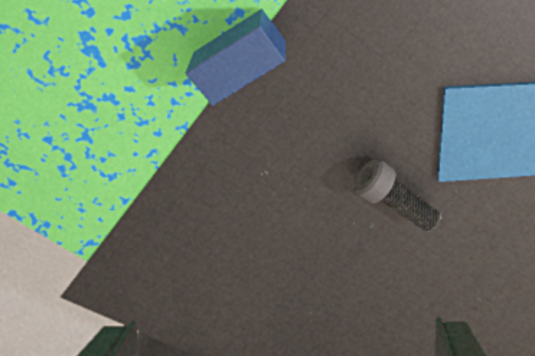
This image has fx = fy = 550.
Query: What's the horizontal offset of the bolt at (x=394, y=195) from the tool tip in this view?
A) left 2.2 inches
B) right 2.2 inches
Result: B
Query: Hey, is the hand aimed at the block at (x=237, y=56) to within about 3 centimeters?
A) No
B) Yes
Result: A
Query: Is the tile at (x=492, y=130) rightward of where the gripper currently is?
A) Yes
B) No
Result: A
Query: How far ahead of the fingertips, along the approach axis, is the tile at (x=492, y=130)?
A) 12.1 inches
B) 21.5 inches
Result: A
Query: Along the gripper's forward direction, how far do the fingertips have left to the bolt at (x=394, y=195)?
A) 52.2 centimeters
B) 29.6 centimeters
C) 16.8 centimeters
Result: B
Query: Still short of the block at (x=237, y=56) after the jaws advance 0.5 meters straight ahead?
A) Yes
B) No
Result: B
